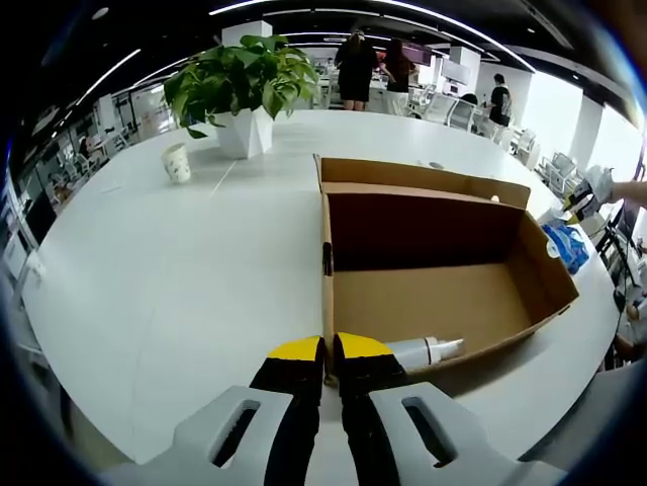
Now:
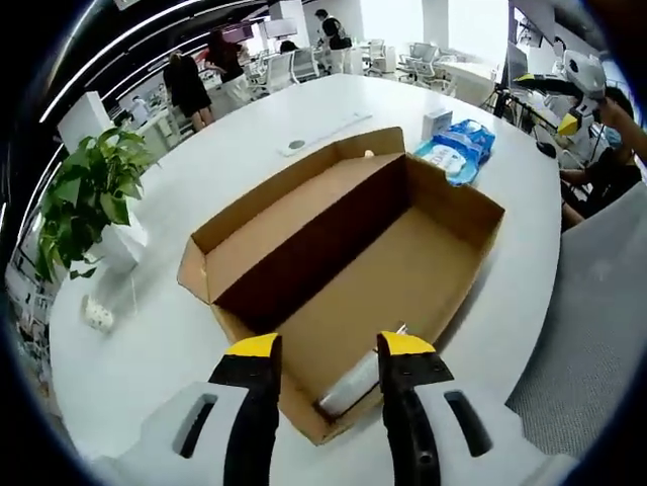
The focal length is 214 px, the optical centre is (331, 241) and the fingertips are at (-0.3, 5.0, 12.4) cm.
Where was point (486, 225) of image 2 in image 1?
[554, 304]
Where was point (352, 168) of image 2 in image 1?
[478, 198]
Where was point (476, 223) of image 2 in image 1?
[547, 299]
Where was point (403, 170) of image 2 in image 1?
[517, 223]
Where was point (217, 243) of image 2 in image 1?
[337, 180]
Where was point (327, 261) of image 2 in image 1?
[420, 249]
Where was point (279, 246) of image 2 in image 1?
[397, 195]
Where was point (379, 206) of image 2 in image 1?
[484, 238]
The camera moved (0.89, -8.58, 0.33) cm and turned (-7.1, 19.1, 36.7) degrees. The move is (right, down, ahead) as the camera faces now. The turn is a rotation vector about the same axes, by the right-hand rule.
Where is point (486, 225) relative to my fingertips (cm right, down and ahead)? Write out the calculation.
Same point in image 1: (554, 304)
Lens distortion: too large to triangulate
Depth by eye ≈ 21.7 cm
Right of the camera ≈ 19.6 cm
Down from the camera ≈ -2.0 cm
Offset = (right, down, depth) - fingertips = (19.6, -2.0, 21.7) - (-0.3, 5.0, 12.4) = (19.9, -7.0, 9.3) cm
Between the fingers? no
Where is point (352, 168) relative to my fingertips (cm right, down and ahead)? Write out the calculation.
Same point in image 1: (478, 198)
Lens distortion: too large to triangulate
Depth by eye ≈ 29.3 cm
Right of the camera ≈ 3.0 cm
Down from the camera ≈ -10.4 cm
Offset = (right, down, depth) - fingertips = (3.0, -10.4, 29.3) - (-0.3, 5.0, 12.4) = (3.3, -15.4, 16.9) cm
Between the fingers? no
